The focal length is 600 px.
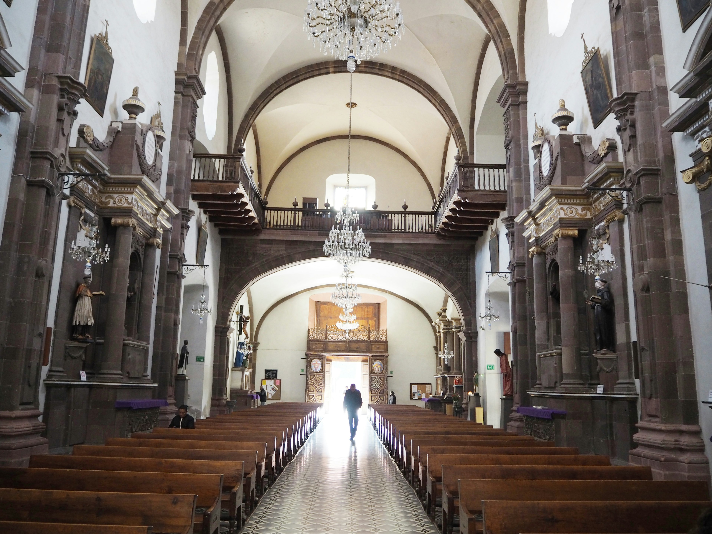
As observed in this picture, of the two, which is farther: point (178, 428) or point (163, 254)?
point (163, 254)

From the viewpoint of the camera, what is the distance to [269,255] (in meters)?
20.2

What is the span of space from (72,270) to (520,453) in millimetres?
7040

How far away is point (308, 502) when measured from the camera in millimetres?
7137

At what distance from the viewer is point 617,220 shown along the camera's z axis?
9.14 m

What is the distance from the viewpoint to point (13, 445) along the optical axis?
665 centimetres

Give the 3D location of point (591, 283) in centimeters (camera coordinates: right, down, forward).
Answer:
(400, 28, 1022)

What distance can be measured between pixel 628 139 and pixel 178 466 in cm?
670

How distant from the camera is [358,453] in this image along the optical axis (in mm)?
12297

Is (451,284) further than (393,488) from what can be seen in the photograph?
Yes

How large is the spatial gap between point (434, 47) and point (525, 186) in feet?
22.8

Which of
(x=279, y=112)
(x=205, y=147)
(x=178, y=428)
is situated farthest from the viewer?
(x=279, y=112)

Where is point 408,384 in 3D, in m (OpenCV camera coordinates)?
(2.64, 5.87, 30.14)

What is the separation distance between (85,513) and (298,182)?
21.9 m

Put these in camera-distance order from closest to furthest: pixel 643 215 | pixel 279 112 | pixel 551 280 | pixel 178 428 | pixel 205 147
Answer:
pixel 643 215, pixel 178 428, pixel 551 280, pixel 205 147, pixel 279 112

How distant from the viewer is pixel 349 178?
2625cm

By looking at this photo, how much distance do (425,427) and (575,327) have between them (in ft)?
10.4

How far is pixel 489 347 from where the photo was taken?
60.7 ft

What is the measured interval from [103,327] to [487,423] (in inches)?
473

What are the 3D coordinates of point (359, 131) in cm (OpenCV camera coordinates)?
(14, -572, 2536)

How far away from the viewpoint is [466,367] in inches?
779

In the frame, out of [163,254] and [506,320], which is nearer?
[163,254]

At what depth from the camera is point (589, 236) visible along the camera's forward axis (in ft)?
33.4
